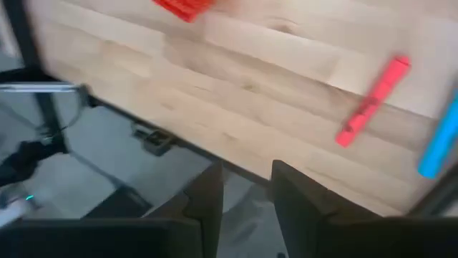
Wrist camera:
To retreat from the blue marker at column 441, row 144, should a gripper at the image's centre head right or left in the picture? Left
When a scanner sweeps this picture from top to bottom, does it reach the red marker at column 395, row 72 later than the blue marker at column 441, row 144? No
